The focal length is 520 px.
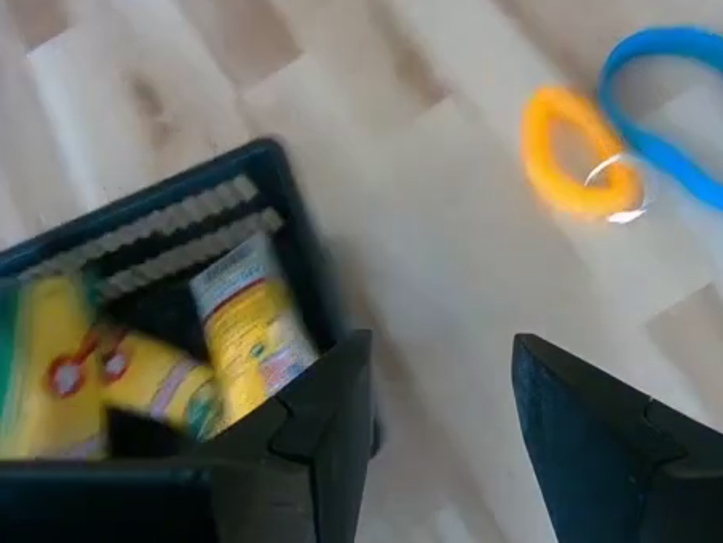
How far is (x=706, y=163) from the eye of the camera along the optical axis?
0.196 m

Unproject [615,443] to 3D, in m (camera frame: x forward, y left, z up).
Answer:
(0.063, -0.032, -0.022)

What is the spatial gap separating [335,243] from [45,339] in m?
0.111

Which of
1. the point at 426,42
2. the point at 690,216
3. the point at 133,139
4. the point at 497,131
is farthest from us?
the point at 133,139

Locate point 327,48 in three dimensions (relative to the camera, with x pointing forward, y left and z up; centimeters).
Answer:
(25.3, 1.6, 10.8)

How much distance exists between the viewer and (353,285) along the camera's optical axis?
21.7 cm

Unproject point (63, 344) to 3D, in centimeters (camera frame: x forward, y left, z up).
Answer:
(18.6, 10.4, -2.5)

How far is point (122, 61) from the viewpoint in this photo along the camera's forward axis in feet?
0.922

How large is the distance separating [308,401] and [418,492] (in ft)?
0.436

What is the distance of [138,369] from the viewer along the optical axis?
198 mm

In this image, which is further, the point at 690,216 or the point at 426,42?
the point at 426,42

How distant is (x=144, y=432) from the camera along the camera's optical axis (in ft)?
0.682

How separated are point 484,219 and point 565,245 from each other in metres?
0.034

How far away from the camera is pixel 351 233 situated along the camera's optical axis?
0.223 meters

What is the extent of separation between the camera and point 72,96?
0.926 feet

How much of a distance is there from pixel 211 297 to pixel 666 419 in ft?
0.544

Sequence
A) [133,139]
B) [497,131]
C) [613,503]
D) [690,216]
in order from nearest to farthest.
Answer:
[613,503]
[690,216]
[497,131]
[133,139]

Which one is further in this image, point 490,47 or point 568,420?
point 490,47

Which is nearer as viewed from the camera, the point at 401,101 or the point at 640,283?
the point at 640,283

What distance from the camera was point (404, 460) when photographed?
19.3 cm

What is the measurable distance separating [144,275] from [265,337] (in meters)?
0.077

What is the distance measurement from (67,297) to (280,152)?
0.299ft

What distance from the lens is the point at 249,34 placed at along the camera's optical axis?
26.7 centimetres
